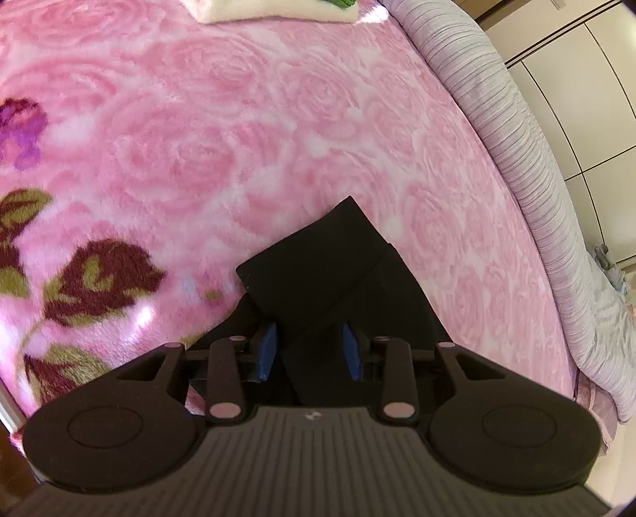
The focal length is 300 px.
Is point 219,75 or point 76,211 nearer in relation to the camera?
point 76,211

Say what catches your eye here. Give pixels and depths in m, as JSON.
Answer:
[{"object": "black garment", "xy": [318, 274], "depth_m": 0.183}, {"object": "pink rose blanket", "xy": [198, 119], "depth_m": 0.173}]

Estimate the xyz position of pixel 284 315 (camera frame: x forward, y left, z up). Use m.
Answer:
(0.162, 0.016, -0.032)

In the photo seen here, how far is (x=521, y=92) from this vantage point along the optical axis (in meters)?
1.334

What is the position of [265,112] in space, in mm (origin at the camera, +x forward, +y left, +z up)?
(213, 38, 113)

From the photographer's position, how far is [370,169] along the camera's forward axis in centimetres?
27.7

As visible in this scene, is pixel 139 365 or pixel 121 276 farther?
pixel 121 276

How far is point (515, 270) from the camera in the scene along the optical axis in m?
0.471

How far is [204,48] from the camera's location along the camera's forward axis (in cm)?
19.0

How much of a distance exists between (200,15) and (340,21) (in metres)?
0.259

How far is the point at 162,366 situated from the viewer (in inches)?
2.95

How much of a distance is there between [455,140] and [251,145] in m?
0.422

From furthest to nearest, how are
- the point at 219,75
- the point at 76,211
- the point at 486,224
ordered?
the point at 486,224, the point at 219,75, the point at 76,211

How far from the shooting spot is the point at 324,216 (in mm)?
210

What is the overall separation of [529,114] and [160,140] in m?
0.969

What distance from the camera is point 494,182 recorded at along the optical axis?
1.722 feet

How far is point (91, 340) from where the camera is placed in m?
0.106

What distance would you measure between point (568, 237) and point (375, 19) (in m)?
0.679
